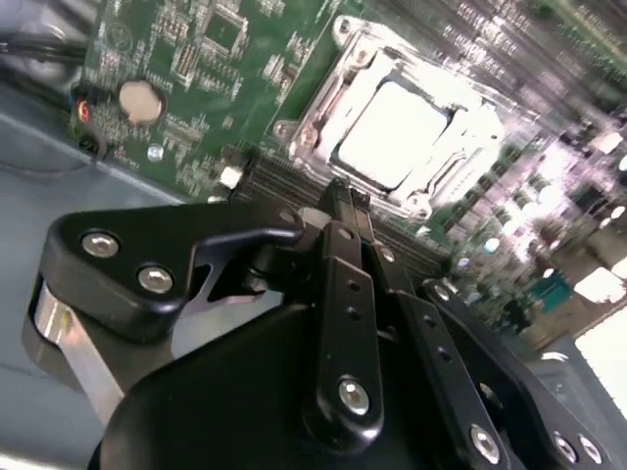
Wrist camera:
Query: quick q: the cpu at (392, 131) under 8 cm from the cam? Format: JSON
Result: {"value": false}
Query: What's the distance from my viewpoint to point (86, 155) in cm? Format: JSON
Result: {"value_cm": 20.0}
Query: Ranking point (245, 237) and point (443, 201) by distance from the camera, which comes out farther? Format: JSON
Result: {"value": "point (443, 201)"}
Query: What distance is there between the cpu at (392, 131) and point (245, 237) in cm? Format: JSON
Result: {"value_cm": 12.0}
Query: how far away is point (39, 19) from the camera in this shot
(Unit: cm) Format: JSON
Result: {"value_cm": 18.7}
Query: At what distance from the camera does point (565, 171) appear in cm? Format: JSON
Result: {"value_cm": 21.0}
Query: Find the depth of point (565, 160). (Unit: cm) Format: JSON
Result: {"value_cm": 20.6}
